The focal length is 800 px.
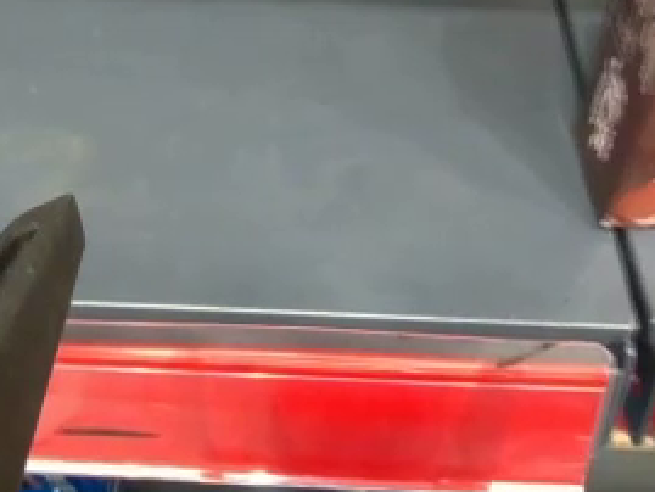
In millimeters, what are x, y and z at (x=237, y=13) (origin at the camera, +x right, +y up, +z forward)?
(-33, 84, 288)

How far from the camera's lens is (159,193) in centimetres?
23.2

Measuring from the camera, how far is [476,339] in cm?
20.0

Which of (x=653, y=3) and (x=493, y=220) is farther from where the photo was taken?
(x=493, y=220)

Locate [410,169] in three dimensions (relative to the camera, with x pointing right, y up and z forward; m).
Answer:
(0.024, 0.023, 0.238)

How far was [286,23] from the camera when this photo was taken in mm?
285

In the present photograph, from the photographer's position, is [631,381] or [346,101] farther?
[346,101]

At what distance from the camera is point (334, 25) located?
0.28m

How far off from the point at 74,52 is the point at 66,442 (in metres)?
0.14

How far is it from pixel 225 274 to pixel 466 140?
0.285ft

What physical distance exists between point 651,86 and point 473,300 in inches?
2.65

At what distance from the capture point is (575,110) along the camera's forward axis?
10.05 inches

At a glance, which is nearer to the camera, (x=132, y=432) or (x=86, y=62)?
(x=132, y=432)

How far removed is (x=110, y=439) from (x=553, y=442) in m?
0.12

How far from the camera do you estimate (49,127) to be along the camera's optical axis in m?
0.25

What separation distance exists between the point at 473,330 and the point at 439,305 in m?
0.01

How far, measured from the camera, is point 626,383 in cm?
20.4

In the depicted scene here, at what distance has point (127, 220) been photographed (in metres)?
0.23

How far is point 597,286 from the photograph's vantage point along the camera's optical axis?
21.0 centimetres

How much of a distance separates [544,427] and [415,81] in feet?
0.40

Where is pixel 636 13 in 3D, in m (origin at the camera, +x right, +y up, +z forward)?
(0.074, 0.056, 0.190)
